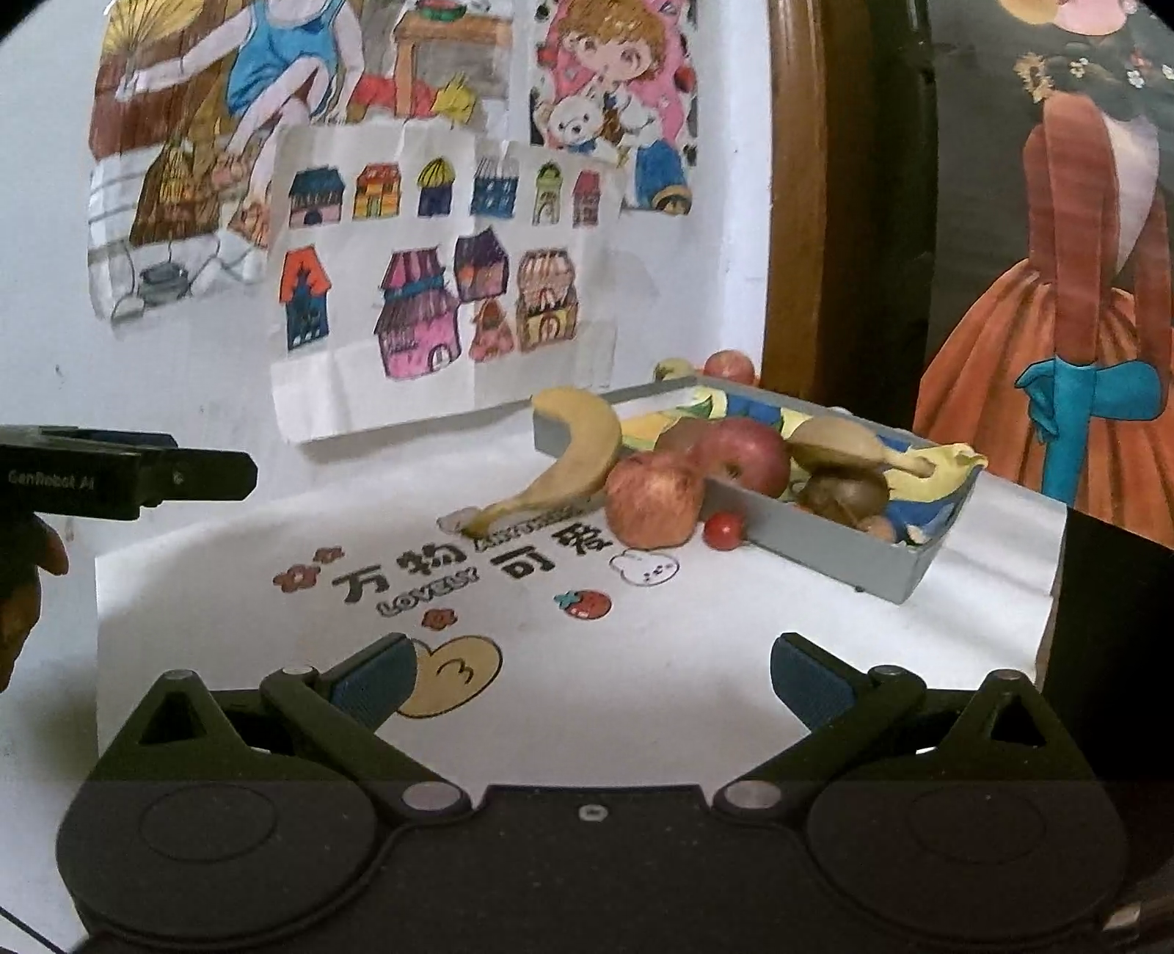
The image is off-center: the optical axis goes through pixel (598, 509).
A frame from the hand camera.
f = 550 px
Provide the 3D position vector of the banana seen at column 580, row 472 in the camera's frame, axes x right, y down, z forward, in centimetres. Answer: (-0.8, -2.2, 36.0)
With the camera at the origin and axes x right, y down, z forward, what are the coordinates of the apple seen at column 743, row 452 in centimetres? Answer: (9.8, -3.5, 34.9)
